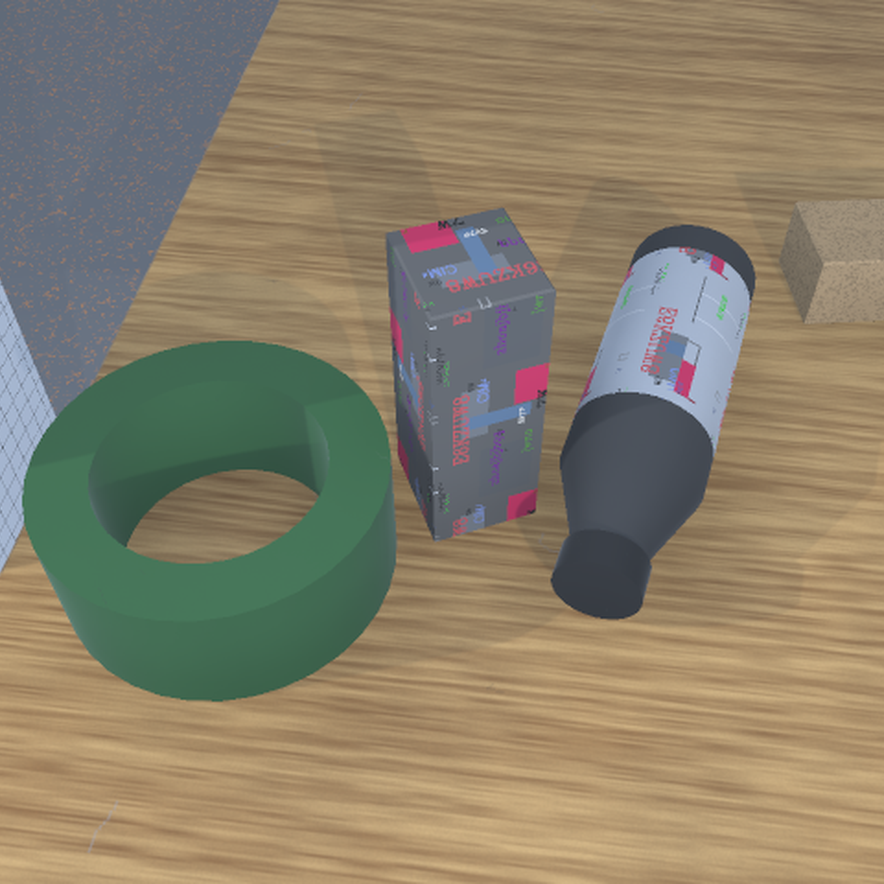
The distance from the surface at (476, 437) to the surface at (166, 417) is 11.0 cm.
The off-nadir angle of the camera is 41°.
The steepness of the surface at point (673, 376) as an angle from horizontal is 12°.
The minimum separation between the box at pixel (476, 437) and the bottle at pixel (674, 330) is 0.7 cm.
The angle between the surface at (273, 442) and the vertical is 0°.
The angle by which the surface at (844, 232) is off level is 0°.
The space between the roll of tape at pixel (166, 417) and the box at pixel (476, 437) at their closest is 1.1 cm.
